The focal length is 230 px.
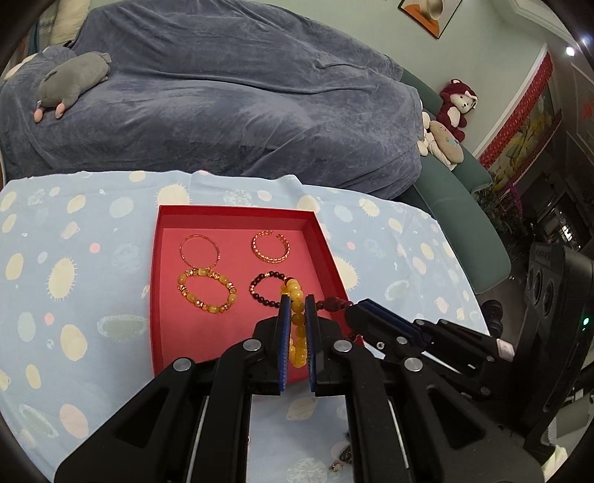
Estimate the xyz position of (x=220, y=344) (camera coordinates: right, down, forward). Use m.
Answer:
(-0.092, 0.122, 0.242)

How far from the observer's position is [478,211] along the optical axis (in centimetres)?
114.9

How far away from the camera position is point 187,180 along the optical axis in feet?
1.225

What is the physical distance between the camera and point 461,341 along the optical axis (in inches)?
4.52

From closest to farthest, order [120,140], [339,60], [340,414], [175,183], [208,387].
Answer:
[208,387]
[340,414]
[175,183]
[120,140]
[339,60]

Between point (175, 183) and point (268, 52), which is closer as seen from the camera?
point (175, 183)

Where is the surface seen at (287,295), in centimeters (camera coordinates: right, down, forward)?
(-0.5, 2.8, 11.8)

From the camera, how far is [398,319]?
140mm

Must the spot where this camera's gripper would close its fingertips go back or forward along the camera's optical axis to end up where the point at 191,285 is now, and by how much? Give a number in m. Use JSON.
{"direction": "forward", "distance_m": 0.142}

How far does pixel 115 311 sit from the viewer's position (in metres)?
0.207

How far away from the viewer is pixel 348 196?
53.5cm

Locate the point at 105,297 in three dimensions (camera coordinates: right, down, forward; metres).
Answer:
(-0.244, 0.071, 0.209)

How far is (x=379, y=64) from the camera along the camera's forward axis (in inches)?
45.51

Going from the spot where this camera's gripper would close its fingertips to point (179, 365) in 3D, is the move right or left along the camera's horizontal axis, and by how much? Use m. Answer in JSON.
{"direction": "left", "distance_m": 0.041}

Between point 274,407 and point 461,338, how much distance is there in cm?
21.4

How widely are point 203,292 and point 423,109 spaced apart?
2.106 meters

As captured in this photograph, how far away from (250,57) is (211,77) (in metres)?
0.215

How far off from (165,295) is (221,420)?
9.95 inches

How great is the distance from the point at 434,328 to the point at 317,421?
0.199 metres

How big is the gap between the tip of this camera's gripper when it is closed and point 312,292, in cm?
21.1

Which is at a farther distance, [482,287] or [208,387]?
[482,287]

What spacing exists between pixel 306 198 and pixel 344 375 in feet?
1.291

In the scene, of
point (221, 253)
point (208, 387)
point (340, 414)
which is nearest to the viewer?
point (208, 387)

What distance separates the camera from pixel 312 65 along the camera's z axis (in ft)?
3.159

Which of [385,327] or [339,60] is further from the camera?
[339,60]

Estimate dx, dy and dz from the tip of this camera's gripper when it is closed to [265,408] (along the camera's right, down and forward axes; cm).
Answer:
(-3.7, 15.9, 8.2)

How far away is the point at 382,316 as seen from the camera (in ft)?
0.466
